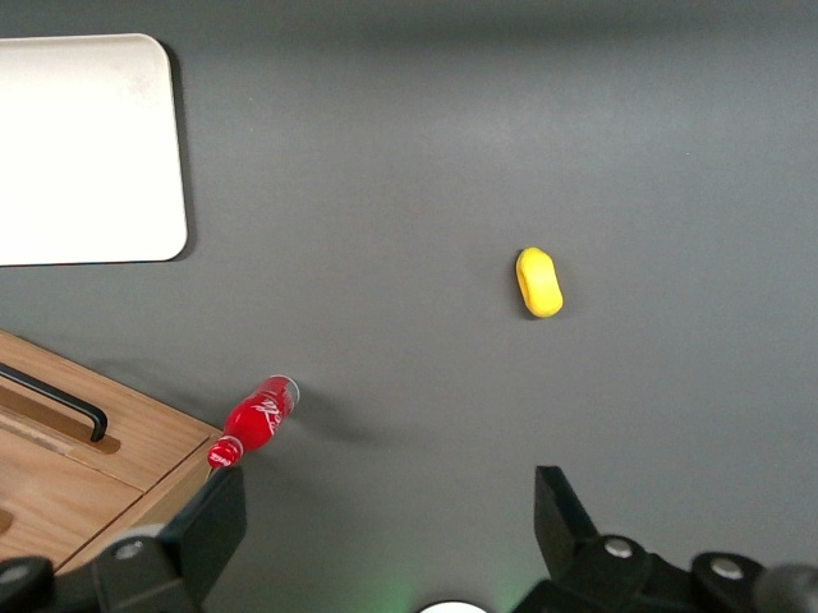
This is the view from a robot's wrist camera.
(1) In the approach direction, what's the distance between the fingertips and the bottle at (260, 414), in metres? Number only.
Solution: 0.370
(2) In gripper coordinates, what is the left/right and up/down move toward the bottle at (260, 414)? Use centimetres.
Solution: left: 16.1, then down: 11.2
